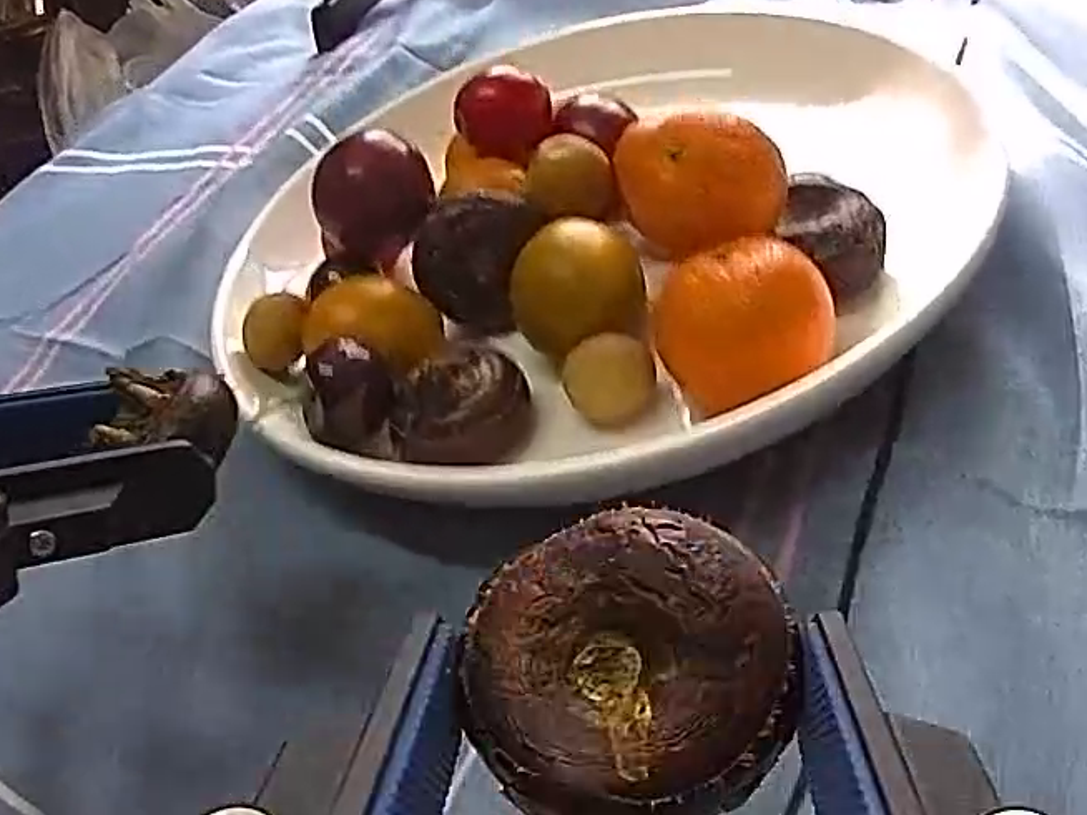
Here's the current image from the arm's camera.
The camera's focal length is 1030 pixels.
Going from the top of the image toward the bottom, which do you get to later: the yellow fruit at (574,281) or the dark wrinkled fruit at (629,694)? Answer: the dark wrinkled fruit
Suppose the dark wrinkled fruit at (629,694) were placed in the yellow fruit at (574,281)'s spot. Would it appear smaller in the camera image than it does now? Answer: yes
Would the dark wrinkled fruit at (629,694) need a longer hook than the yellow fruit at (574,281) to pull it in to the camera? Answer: no
